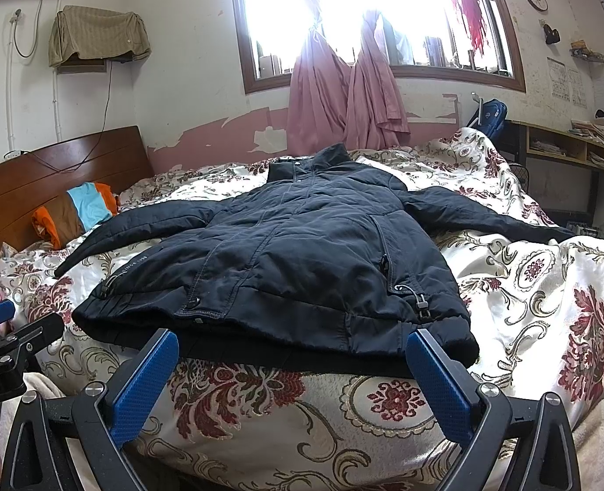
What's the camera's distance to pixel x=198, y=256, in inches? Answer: 11.7 inches
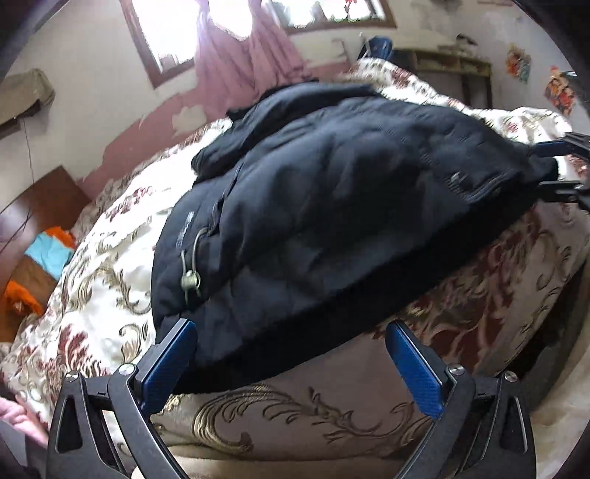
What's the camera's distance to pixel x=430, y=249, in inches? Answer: 4.6 inches
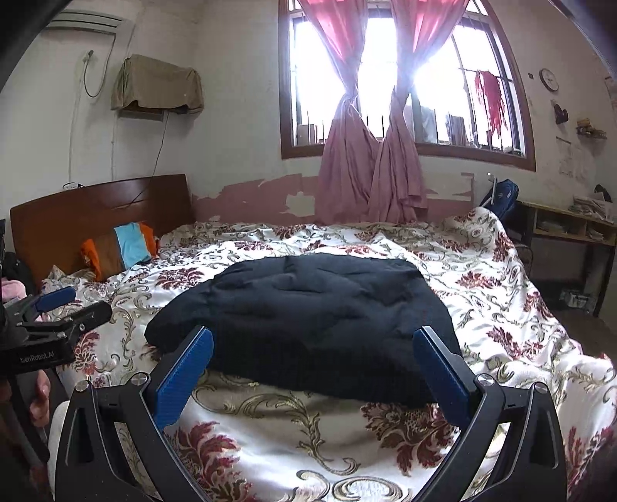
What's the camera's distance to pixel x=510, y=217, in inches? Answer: 34.1 inches
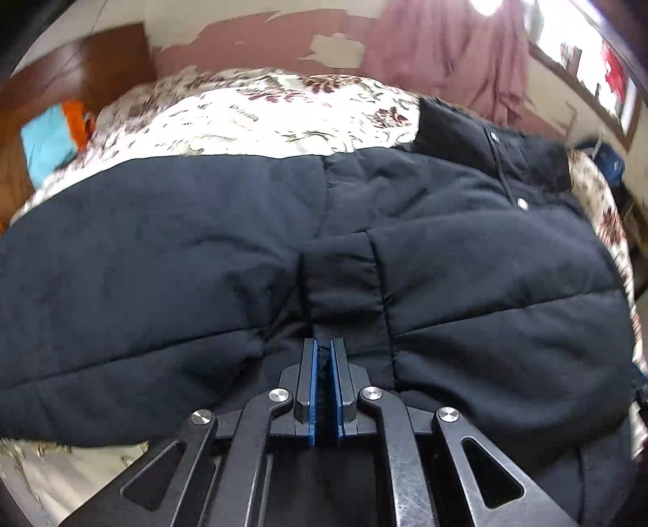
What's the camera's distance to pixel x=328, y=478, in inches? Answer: 3.3 inches
